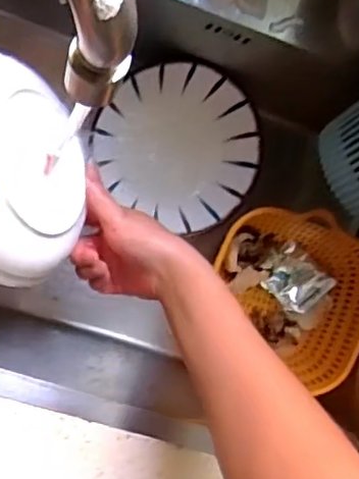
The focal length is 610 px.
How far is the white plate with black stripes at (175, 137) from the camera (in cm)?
69.0
